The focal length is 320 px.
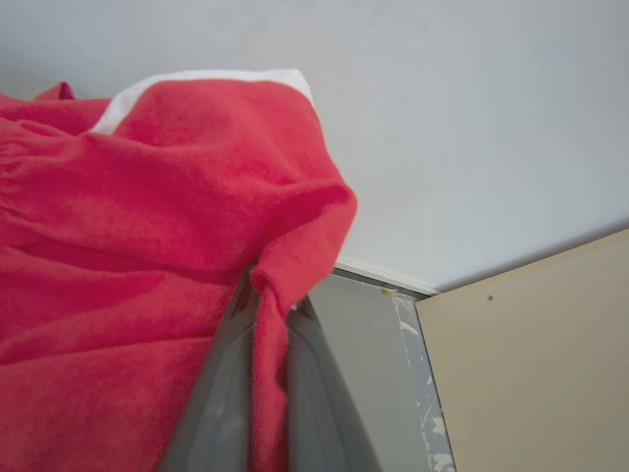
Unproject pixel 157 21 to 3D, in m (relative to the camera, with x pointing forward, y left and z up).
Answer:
(0.299, 0.146, 0.200)

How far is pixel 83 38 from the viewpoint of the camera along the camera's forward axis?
29.9cm

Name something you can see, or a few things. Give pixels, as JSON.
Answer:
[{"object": "red garment", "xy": [57, 261]}]

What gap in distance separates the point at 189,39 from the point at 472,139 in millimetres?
342

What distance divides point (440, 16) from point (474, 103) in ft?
0.355

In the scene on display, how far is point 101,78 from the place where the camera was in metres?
0.331

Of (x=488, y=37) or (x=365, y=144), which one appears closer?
(x=488, y=37)

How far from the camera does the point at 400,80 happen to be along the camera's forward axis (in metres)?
0.369

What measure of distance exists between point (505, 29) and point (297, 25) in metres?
0.191

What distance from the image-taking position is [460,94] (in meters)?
0.383

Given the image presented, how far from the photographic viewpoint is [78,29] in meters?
0.292

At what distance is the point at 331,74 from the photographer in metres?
0.358

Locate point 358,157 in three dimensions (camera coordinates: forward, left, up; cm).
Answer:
(44.5, -5.6, 10.3)

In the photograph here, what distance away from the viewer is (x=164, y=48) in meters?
0.317

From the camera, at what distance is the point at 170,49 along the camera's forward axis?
1.047 feet

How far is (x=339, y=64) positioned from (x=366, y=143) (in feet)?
0.352

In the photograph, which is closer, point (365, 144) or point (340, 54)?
point (340, 54)
